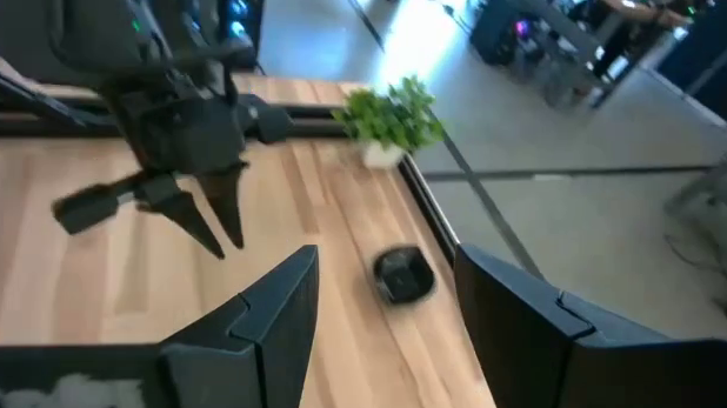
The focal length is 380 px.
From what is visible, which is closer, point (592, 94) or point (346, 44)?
point (346, 44)

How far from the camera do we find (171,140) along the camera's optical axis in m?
0.247

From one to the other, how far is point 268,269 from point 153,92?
0.937ft

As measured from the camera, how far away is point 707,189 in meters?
2.437

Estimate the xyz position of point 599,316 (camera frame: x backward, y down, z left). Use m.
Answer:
(-0.066, 0.019, -0.041)

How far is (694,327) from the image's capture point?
1910 millimetres

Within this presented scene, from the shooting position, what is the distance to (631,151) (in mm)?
3029

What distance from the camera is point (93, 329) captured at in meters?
0.386

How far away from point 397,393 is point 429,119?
401 millimetres

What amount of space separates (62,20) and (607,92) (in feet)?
13.084

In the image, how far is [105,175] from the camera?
0.510 m

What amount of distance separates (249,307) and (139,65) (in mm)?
203

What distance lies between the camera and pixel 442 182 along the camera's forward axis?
2.093m

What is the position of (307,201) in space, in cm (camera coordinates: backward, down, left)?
(-58.6, -0.4, 8.6)

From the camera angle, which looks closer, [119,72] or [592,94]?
[119,72]

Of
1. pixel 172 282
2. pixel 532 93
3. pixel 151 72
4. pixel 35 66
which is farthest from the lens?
pixel 532 93

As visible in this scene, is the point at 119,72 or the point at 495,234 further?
the point at 495,234

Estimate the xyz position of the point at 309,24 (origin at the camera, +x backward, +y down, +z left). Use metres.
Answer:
(-2.877, -1.368, 0.407)

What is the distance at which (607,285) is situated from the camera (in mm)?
1942

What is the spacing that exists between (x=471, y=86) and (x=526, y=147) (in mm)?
706

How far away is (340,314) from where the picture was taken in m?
0.481

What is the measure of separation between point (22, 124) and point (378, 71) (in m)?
2.418

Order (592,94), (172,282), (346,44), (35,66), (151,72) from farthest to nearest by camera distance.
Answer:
(592,94), (346,44), (172,282), (151,72), (35,66)
